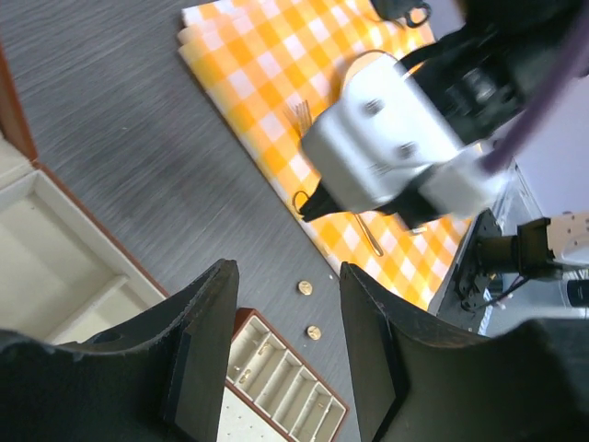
Query: In the camera view, which horizontal direction from the orange check cloth at [264, 55] is the gripper in?
Result: Right
Query: To land on the brown wooden cream-lined tray at [272, 379], should the orange check cloth at [264, 55] move up or down on screen?
Result: Down
Query: Horizontally in the image, which side of the brown wooden cream-lined tray at [272, 379] is the gripper on?
Result: Right
